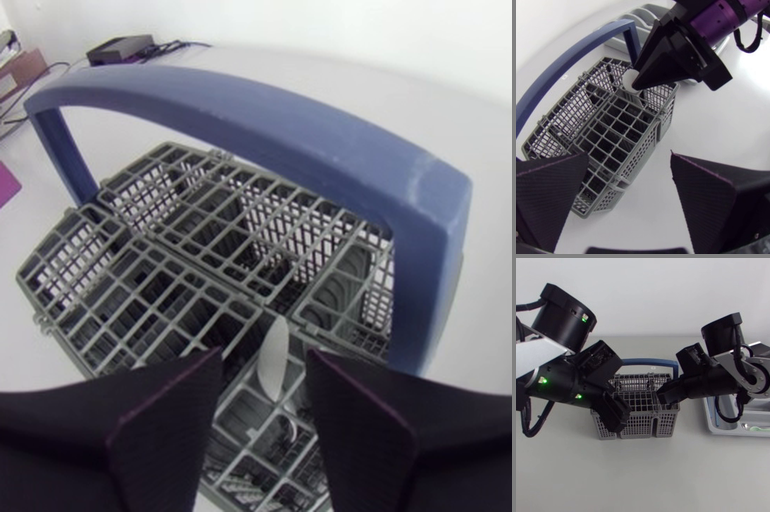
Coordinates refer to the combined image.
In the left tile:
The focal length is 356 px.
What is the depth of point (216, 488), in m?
0.10
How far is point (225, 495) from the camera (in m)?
0.10
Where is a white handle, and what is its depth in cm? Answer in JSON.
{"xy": [270, 358], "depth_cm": 12.4}
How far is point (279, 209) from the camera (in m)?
0.18
